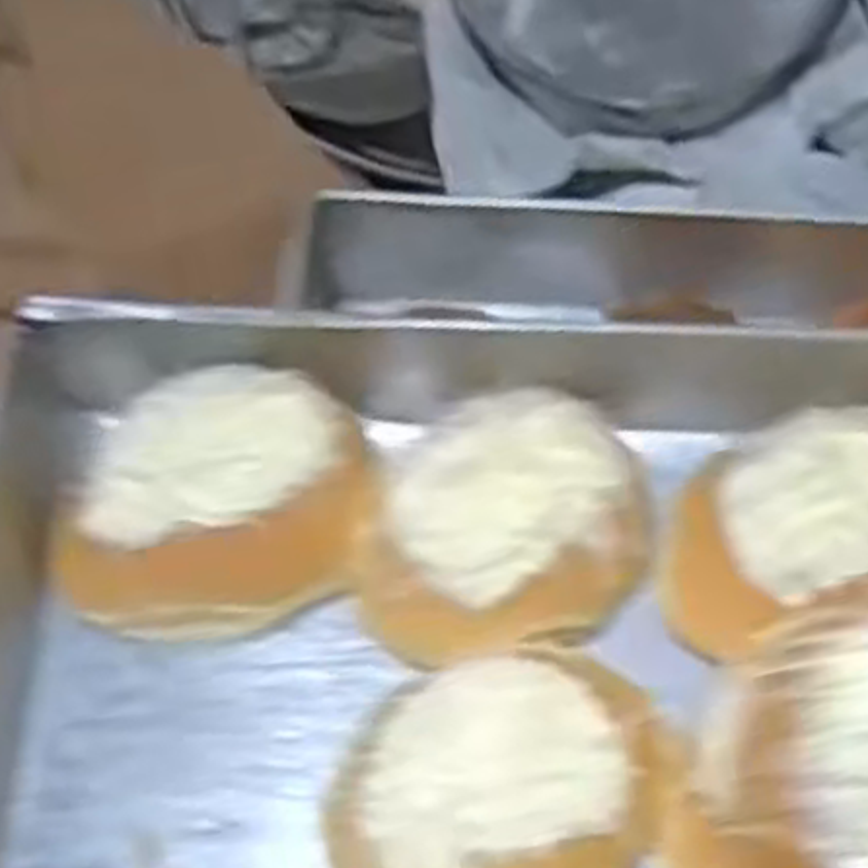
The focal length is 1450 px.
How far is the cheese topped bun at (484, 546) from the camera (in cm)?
54.9
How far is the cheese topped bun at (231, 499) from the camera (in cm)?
54.7
